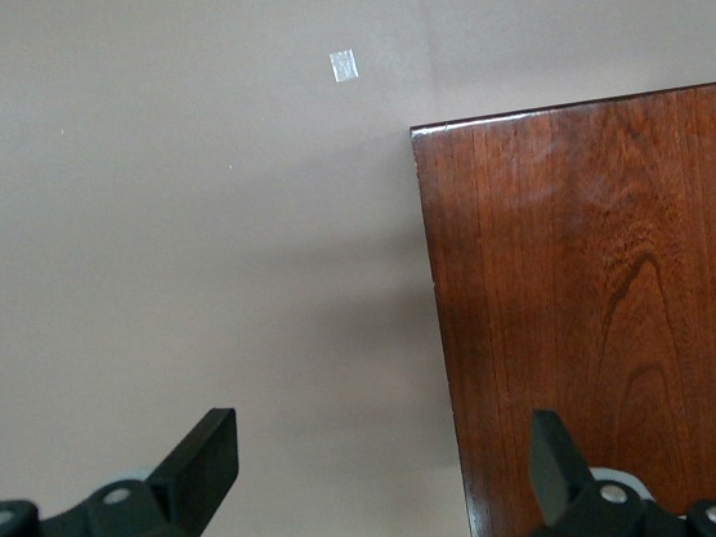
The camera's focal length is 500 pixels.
To line the gripper up with the box @ column 605, row 292, it needs to move one hundred forty-nine millimetres right.
The approach depth from the fingertips to the box @ column 605, row 292 is about two hundred two millimetres.
In the end effector frame, the vertical misalignment between the approach axis and the box @ column 605, row 292 is one millimetre up.
